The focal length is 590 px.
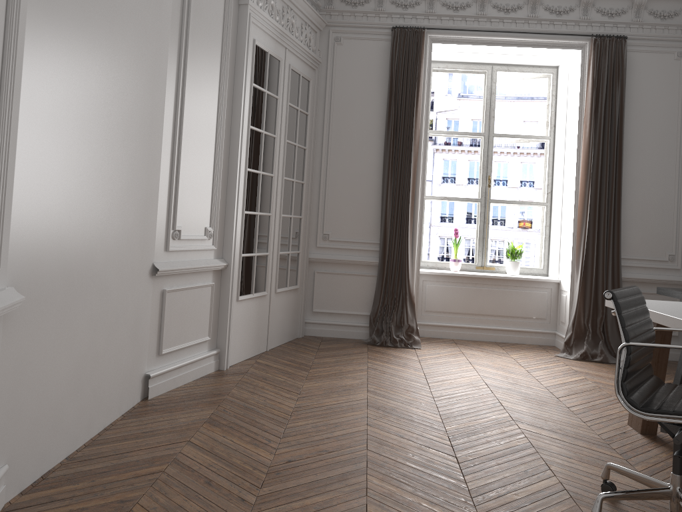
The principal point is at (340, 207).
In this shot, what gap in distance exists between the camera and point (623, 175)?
5813 millimetres

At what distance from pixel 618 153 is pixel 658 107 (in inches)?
25.9

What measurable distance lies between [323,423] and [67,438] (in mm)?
1321

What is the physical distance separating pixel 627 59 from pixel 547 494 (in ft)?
15.4

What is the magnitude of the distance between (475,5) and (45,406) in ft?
17.0

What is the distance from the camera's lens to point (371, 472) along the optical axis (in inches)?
106

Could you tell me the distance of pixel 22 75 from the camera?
2.15m

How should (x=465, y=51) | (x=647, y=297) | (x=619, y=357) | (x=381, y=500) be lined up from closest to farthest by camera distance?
(x=619, y=357)
(x=381, y=500)
(x=647, y=297)
(x=465, y=51)

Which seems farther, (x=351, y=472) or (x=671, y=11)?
(x=671, y=11)

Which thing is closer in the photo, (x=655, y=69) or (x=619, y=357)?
(x=619, y=357)

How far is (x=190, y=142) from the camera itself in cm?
391

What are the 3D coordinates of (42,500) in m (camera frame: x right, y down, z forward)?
(-1.14, 1.11, 2.24)

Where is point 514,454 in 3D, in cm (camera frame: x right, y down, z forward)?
(89, 126, 301)

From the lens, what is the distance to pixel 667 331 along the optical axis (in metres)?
3.33

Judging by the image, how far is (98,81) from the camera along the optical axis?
2.74 meters

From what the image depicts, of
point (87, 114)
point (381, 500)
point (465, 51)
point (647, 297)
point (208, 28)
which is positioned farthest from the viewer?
point (465, 51)

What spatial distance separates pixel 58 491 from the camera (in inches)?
91.3

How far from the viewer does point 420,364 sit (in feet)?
16.1

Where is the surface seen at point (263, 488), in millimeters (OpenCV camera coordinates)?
(-323, 1167, 2454)

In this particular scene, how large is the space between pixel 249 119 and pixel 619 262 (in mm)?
3745

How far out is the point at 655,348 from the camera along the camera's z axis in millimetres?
3350

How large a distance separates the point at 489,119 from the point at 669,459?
13.7ft
